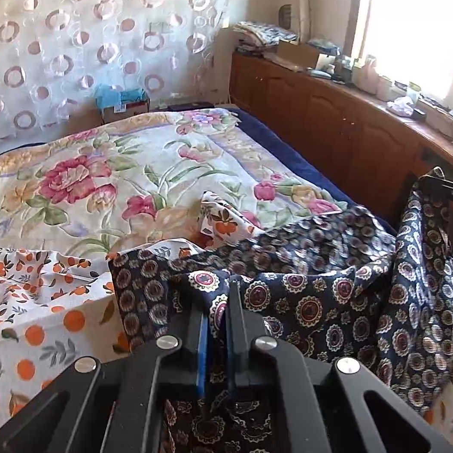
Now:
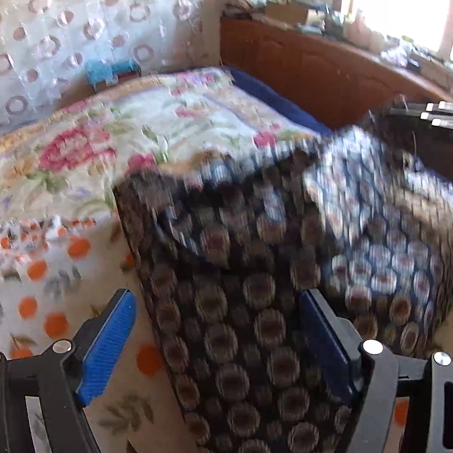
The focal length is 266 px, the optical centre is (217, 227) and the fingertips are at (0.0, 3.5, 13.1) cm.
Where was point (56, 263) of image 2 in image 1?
[53, 332]
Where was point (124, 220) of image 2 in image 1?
[119, 299]
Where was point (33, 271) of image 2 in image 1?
[31, 334]
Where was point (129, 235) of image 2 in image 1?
[124, 314]
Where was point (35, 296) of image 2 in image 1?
[33, 361]
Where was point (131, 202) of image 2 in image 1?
[127, 282]
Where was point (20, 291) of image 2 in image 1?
[18, 352]
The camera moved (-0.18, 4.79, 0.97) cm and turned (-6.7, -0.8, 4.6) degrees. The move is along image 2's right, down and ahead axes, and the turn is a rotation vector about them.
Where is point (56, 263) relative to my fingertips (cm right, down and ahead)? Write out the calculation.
In image 1: (53, 332)
Lens distortion: too large to triangulate
Depth by eye ≈ 17.8 cm
Right of the camera ≈ -12.5 cm
Down from the camera ≈ 2.8 cm
From the fingertips = (right, down, depth) - fingertips = (-12.5, 2.8, 17.8) - (0.0, 3.5, 13.1) = (-12.5, -0.7, 4.7) cm
Between the fingers? no
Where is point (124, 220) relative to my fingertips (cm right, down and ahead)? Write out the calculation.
In image 1: (119, 299)
Lens distortion: too large to triangulate
Depth by eye ≈ 18.6 cm
Right of the camera ≈ -6.8 cm
Down from the camera ≈ -0.5 cm
From the fingertips = (right, down, depth) - fingertips = (-6.8, -0.5, 18.6) - (0.0, 3.5, 13.1) = (-6.8, -4.0, 5.5) cm
Between the fingers? no
